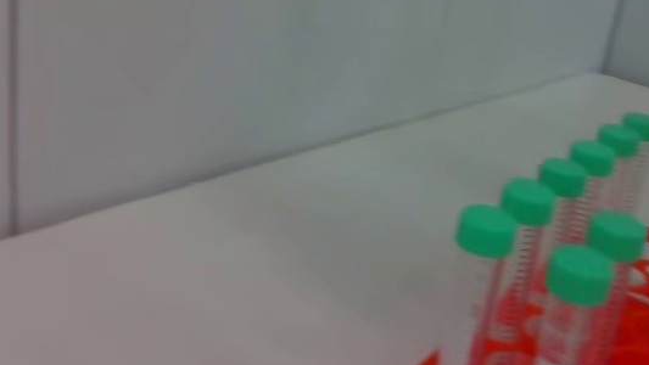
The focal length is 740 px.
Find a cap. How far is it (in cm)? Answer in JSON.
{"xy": [580, 275], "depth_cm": 24.0}
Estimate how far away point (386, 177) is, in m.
0.58
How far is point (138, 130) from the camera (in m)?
0.48
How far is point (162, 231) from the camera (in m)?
0.46
